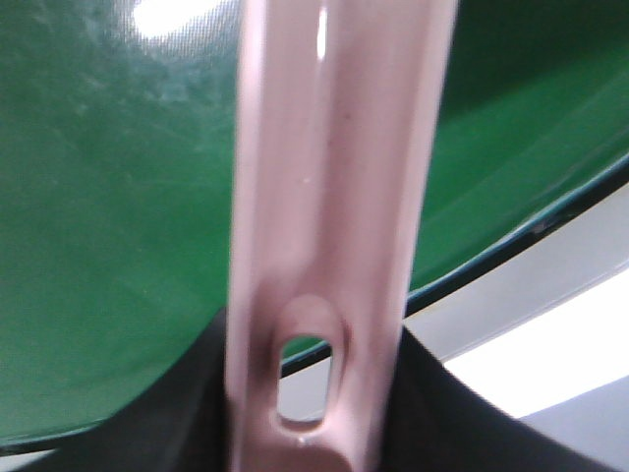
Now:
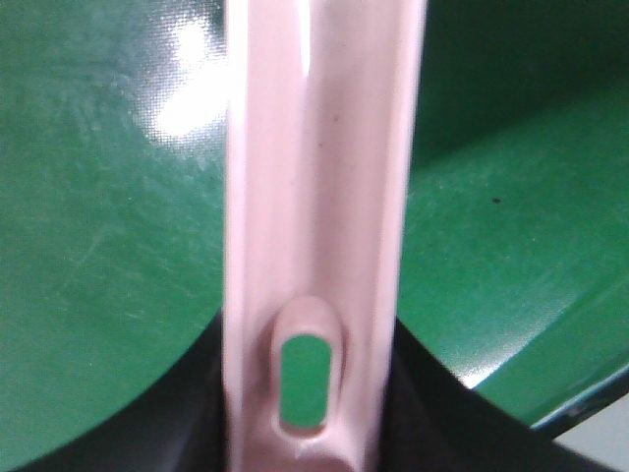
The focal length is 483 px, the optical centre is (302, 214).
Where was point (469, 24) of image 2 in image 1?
out of view
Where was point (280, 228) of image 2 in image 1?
moved
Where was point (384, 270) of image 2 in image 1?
moved
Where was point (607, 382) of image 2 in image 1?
[589, 188]
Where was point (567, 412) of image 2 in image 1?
[535, 230]
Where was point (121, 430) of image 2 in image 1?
on the gripper
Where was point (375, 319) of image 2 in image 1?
moved
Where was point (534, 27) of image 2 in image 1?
out of view
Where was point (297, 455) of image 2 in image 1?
moved
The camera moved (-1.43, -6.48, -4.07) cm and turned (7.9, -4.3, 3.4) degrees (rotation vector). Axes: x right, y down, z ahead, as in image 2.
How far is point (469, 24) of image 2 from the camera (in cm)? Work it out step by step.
Match in image 1: out of view, so can't triangulate
Estimated depth ≈ 14.8 cm
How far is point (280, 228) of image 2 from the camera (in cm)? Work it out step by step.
Match in image 1: it moved, so can't triangulate
Estimated depth ≈ 10.5 cm
